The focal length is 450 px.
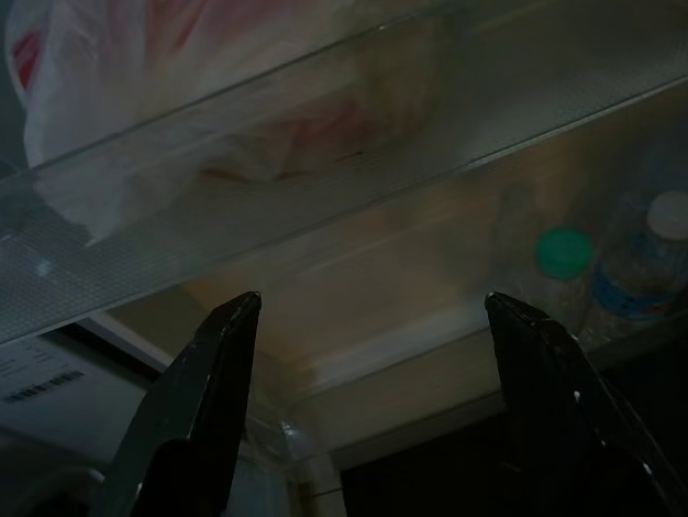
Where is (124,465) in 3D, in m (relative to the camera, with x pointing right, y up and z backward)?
(-0.032, -0.030, -0.064)

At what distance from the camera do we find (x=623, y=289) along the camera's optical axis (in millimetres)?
308

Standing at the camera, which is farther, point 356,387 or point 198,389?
point 356,387

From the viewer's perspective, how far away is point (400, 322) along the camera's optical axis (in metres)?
0.382

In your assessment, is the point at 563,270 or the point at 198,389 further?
the point at 563,270

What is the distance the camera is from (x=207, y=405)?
0.232 ft

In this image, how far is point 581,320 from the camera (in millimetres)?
345

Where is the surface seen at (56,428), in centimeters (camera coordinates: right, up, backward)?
(-18.5, -11.0, -28.6)

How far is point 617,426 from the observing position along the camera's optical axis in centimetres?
6.4

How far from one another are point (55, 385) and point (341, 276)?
18.8 cm

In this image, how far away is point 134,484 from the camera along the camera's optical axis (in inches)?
2.43

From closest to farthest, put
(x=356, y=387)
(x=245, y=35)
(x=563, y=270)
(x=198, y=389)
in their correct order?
(x=198, y=389)
(x=245, y=35)
(x=563, y=270)
(x=356, y=387)

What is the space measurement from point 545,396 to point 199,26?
12.3cm

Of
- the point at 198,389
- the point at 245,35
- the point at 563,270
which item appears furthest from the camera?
the point at 563,270

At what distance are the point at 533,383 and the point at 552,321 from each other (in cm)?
1.3

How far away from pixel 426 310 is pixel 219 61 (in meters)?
0.293

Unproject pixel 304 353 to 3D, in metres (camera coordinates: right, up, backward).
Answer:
(-0.033, -0.082, -0.379)

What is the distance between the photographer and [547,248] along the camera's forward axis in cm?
30.6

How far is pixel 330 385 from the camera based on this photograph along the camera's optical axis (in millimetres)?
404

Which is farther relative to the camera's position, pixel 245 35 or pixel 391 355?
pixel 391 355

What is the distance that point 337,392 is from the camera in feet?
1.344

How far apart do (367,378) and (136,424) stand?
1.164 ft
